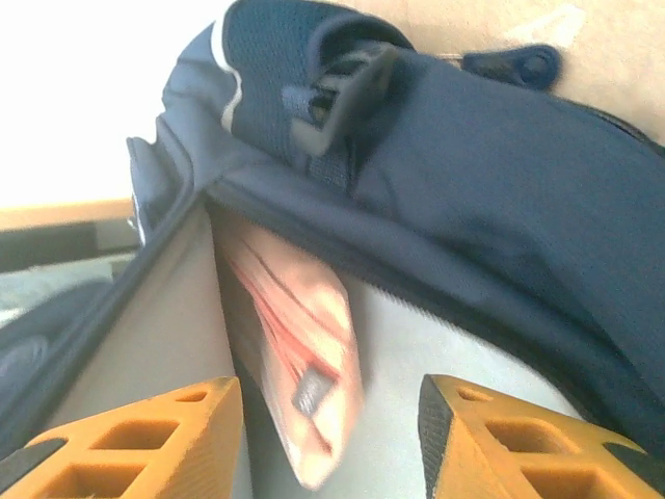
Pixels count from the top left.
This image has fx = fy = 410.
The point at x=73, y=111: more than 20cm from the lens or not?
yes
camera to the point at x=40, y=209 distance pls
56.7cm
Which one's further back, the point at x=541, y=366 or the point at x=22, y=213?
the point at x=22, y=213
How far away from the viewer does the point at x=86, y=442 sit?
6.3cm
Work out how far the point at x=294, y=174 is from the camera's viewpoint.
14.0cm
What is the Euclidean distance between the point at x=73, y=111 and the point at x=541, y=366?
50.9cm
